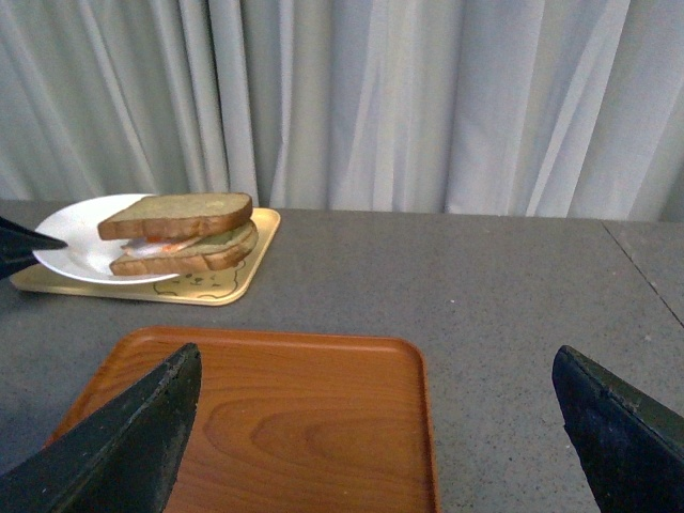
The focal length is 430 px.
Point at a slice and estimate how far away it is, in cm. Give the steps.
Location: (169, 216)
Edges: (104, 219), (252, 213)
Span in the image = √((252 - 104)² + (219 - 213)²) = 148 px
Actual span ≈ 15.9 cm
Depth = focal length · actual span / span in the image = 430 · 15.9 / 148 = 46.2 cm
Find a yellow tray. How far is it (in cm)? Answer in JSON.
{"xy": [215, 288], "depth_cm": 51.5}
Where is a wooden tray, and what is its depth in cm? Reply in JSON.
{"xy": [312, 422], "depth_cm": 35.8}
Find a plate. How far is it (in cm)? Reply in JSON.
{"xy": [83, 261], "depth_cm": 50.0}
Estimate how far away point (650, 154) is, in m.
0.565
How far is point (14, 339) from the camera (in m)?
0.452
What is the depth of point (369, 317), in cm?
47.0
